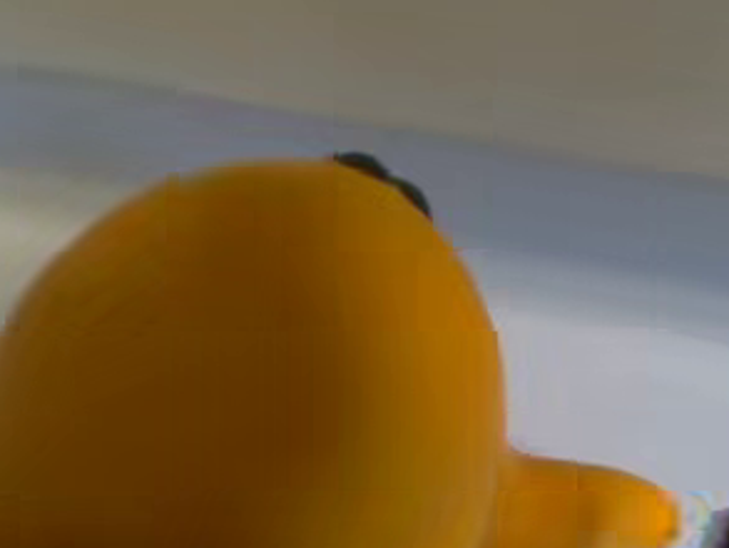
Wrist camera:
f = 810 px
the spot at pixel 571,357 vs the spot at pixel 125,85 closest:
The spot at pixel 571,357
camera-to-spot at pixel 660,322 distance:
9 inches
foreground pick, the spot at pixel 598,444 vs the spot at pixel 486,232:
The spot at pixel 598,444
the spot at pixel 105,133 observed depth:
11 inches
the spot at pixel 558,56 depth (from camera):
9 inches
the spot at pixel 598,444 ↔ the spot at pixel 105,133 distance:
7 inches
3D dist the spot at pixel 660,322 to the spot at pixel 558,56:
3 inches
